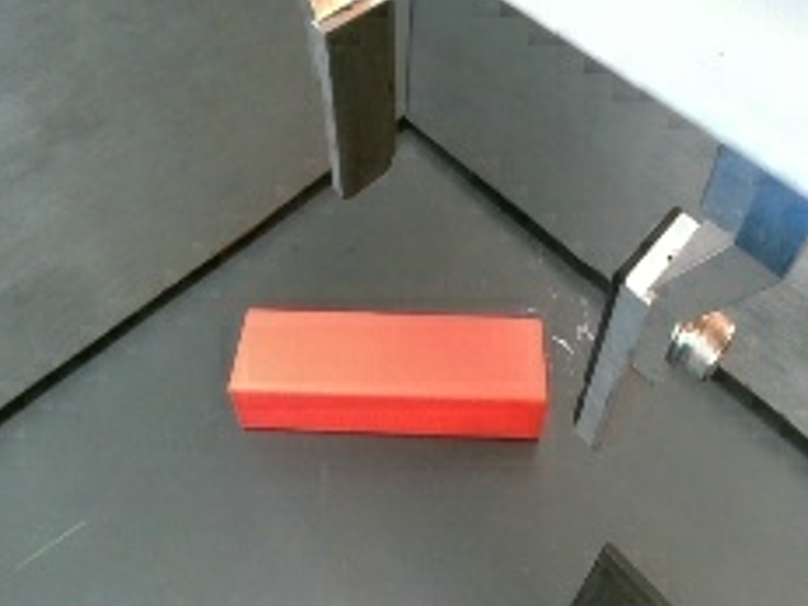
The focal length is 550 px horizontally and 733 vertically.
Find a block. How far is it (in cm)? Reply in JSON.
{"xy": [295, 369], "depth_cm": 26.3}
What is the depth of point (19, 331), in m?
0.276
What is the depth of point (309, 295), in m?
0.320
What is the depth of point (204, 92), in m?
0.316
